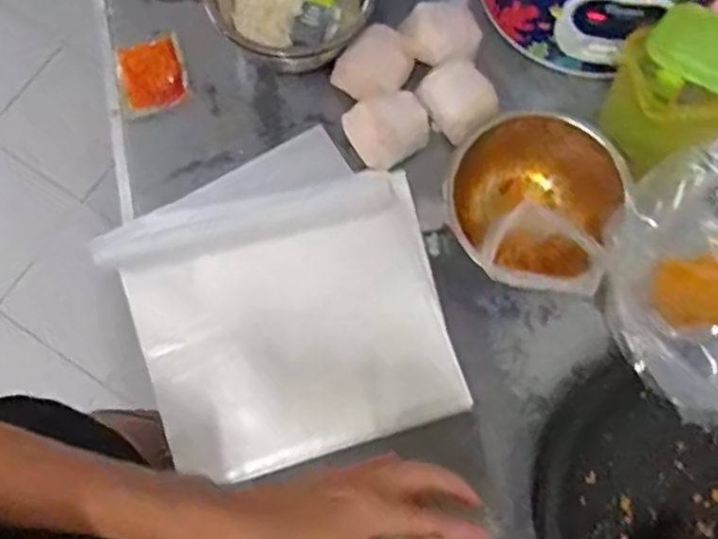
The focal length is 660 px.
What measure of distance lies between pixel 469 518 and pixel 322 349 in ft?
0.83

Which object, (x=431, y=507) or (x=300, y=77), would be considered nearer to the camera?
(x=431, y=507)

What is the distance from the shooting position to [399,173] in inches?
26.92

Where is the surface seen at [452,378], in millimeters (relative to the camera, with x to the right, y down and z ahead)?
(87, 100, 609)

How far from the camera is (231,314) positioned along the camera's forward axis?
63.1 centimetres

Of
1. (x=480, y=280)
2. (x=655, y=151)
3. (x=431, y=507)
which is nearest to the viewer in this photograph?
(x=431, y=507)

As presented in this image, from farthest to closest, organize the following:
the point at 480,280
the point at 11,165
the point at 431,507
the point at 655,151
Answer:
the point at 11,165 > the point at 480,280 > the point at 655,151 > the point at 431,507

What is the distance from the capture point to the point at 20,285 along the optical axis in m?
1.47

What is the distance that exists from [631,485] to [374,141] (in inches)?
16.16

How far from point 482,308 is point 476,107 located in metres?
0.20

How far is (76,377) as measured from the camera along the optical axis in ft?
4.62

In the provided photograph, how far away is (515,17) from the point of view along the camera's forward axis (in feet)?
2.25

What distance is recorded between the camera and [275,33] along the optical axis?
69.0cm

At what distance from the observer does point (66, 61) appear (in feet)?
5.23

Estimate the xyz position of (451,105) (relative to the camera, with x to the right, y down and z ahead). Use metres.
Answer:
(0.094, -0.166, 0.668)

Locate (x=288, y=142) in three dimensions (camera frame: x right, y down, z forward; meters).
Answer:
(-0.074, -0.134, 0.697)

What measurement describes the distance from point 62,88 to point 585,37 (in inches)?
52.55

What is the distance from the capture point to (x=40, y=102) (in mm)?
1572

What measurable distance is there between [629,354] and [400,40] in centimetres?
38.3

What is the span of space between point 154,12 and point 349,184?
0.30 meters

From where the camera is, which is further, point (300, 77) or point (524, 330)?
point (300, 77)

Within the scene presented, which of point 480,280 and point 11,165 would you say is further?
point 11,165

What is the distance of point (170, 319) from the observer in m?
0.62
